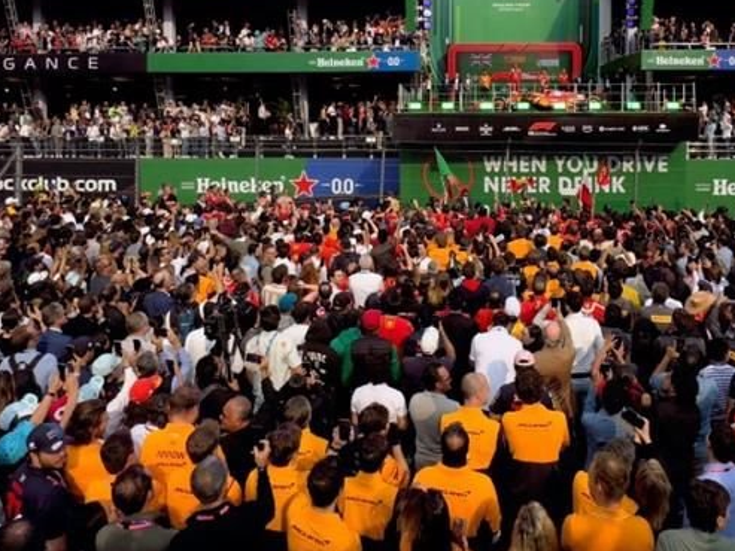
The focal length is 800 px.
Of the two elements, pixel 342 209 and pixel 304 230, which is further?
pixel 342 209

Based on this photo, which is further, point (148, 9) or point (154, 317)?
point (148, 9)

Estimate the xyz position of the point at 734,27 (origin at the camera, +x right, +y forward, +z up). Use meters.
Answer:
(13.59, 28.10, 9.18)

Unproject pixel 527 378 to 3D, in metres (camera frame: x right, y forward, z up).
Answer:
(1.13, 5.61, -0.72)

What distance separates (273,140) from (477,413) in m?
20.8

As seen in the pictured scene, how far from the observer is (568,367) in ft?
22.8

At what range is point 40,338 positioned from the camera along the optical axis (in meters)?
7.79

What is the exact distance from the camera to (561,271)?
9739 millimetres

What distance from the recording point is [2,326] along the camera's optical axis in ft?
26.8

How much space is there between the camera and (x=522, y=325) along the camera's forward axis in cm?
815

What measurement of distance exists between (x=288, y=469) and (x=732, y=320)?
524 cm

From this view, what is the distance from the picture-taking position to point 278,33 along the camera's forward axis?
3115 cm

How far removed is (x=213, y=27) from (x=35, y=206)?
16754mm

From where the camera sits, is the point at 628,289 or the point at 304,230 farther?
the point at 304,230

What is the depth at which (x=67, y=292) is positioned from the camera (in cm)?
986

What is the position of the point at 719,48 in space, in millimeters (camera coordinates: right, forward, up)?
(12698, 27447, 8189)

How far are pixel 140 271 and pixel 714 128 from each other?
21.1m

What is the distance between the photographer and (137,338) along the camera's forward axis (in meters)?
7.51

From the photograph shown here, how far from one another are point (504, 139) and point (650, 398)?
1784 cm

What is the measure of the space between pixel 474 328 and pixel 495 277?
1.65 metres

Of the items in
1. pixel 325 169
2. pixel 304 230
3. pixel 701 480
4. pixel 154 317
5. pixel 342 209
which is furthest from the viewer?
pixel 325 169

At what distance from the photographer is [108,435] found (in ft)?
18.1

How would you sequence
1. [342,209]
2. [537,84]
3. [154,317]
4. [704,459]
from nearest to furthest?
[704,459] → [154,317] → [342,209] → [537,84]
